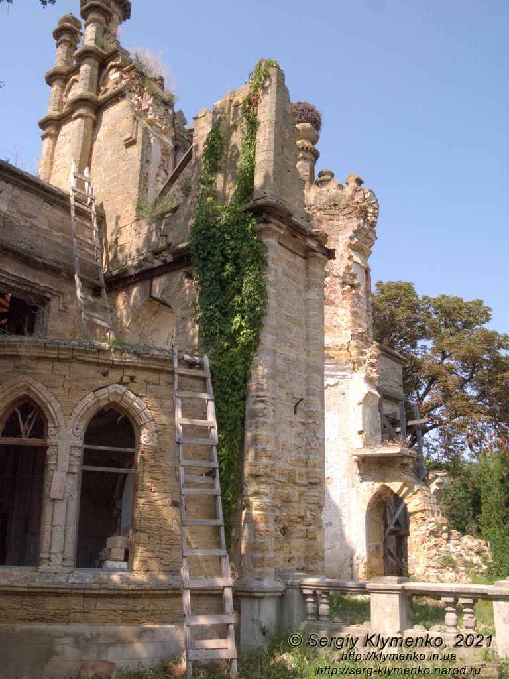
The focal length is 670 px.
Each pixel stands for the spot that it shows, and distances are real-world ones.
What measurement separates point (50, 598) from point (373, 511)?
1163cm

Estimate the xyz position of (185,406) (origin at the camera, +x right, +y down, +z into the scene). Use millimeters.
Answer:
(-928, 910, 9062)

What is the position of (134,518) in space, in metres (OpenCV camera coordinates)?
(-1.47, 2.20, 8.25)

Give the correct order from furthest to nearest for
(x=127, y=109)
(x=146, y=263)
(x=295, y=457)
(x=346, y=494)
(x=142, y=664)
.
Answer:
1. (x=346, y=494)
2. (x=127, y=109)
3. (x=146, y=263)
4. (x=295, y=457)
5. (x=142, y=664)

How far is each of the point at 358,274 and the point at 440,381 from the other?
22.6 ft

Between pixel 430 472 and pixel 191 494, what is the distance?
16.9 metres

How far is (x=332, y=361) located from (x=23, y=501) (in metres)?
9.79

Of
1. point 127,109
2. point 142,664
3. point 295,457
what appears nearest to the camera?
point 142,664

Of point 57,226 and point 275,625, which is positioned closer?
point 275,625

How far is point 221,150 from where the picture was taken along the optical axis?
448 inches

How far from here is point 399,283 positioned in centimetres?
2839

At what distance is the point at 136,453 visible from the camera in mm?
8562

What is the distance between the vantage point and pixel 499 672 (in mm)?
6398

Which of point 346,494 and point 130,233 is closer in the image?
point 130,233

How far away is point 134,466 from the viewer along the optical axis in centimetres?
863

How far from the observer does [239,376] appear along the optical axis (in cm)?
945

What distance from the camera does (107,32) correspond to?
1606 centimetres

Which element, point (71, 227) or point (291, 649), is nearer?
point (291, 649)

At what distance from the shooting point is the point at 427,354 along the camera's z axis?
1033 inches

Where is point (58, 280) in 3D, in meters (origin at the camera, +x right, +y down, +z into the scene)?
(-3.59, -1.09, 12.28)

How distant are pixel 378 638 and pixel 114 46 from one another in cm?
1340

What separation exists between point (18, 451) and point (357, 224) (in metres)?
12.3

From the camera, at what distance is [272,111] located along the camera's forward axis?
1084 cm
